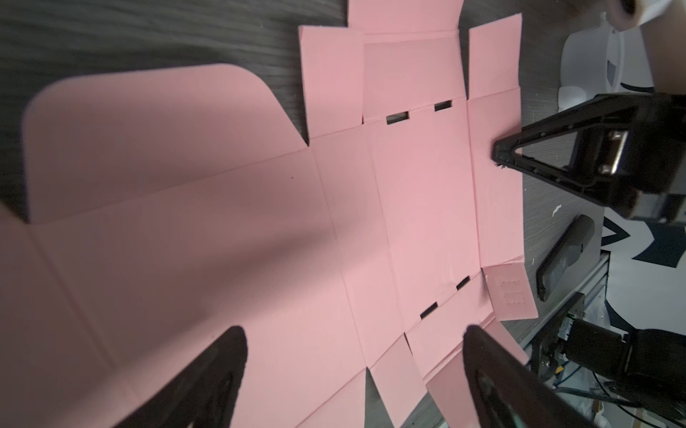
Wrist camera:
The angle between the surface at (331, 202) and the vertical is 90°.
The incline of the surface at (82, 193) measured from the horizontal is 2°.
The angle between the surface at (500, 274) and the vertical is 37°.
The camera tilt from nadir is 33°.
